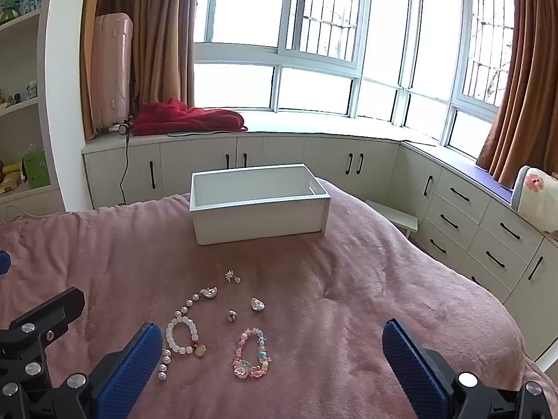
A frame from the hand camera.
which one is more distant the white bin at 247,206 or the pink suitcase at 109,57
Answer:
the pink suitcase
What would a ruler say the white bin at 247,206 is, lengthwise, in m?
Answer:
0.283 meters.
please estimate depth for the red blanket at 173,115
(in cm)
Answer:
Estimated at 109.8 centimeters.
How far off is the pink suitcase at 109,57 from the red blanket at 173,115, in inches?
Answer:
Estimated: 18.0 inches.
